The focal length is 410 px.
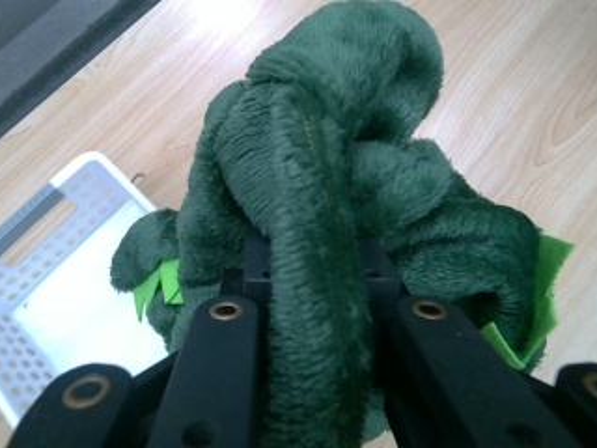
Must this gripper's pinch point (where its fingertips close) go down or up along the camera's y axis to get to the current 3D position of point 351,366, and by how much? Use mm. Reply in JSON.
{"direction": "down", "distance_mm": 18}

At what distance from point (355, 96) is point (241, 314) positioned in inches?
2.20

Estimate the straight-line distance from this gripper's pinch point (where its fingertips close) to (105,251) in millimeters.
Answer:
318

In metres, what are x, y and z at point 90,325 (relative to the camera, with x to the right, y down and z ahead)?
(-0.187, 0.092, 0.348)

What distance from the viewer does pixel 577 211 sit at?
0.366 m

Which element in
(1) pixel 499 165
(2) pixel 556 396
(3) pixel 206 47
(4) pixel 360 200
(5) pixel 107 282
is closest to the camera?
(2) pixel 556 396

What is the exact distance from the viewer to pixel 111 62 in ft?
1.517

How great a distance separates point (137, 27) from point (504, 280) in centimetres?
52.0

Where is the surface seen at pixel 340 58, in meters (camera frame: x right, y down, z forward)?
(0.009, -0.038, 0.093)

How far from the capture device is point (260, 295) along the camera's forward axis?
0.082 meters

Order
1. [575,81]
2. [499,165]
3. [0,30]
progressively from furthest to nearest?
[0,30] → [575,81] → [499,165]

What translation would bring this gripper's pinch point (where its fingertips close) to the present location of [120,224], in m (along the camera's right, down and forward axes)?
(-0.173, -0.007, 0.267)

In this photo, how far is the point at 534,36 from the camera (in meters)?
0.436

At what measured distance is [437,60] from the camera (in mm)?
117

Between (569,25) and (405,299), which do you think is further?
(569,25)

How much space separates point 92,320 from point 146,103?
23.8 cm

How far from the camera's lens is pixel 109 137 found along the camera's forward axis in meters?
0.424

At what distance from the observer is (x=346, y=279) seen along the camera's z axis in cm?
7.8

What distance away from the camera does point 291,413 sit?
0.070 metres

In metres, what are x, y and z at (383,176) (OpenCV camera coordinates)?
(0.020, -0.012, 0.101)

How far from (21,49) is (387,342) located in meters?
1.658

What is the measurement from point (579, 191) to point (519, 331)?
0.330m

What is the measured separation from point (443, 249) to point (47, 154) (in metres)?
0.451

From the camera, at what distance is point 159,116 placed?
1.408 feet

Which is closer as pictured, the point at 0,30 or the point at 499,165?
the point at 499,165

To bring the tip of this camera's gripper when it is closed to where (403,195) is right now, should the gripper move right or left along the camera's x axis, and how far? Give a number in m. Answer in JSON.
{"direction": "right", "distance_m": 0.026}

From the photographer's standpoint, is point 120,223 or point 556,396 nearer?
point 556,396
